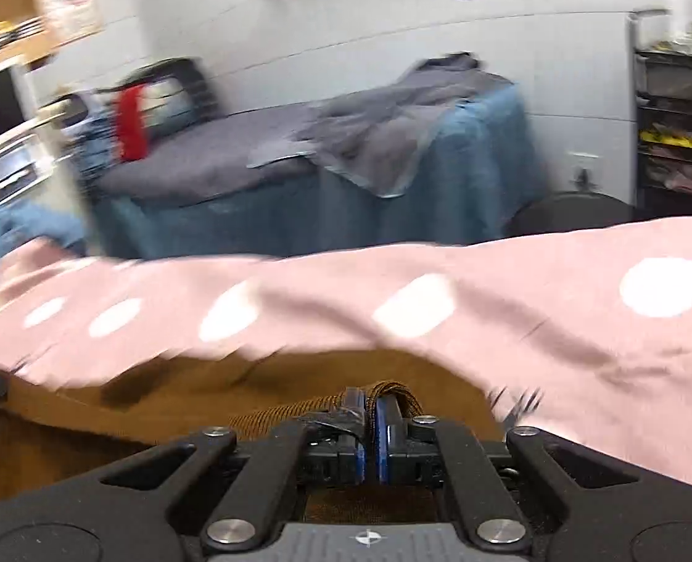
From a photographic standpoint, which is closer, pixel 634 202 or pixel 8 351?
pixel 8 351

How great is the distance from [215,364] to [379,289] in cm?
14.4

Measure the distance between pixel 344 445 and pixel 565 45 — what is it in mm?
1233

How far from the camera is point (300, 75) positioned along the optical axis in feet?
5.426

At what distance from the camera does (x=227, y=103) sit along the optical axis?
6.700 ft

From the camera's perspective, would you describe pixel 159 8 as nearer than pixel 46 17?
No

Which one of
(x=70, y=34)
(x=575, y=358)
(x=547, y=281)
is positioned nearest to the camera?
(x=575, y=358)

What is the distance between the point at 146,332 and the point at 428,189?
55.3 cm

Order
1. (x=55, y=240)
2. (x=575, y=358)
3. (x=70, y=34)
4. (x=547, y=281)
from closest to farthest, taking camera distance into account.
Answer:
(x=575, y=358), (x=547, y=281), (x=55, y=240), (x=70, y=34)

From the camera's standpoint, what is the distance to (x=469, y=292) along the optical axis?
0.321 m

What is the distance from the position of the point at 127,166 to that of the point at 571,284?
1735 mm

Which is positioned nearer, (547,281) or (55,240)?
(547,281)

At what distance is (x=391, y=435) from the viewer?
9.6cm

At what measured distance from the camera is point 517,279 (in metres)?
0.309

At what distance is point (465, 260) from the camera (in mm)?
356

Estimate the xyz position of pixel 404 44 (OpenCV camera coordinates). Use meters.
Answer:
(0.177, -0.742, 1.301)

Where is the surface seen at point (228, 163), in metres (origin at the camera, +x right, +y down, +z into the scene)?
(-0.275, -0.272, 1.025)

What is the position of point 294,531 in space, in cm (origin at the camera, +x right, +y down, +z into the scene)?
(-0.7, 3.4, 5.6)

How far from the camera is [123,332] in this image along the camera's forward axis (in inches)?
18.67

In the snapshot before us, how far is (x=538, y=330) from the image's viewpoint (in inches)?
10.32

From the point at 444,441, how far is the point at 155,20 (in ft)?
9.041

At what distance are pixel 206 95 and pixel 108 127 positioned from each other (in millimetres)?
461

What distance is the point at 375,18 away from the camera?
131.2 centimetres
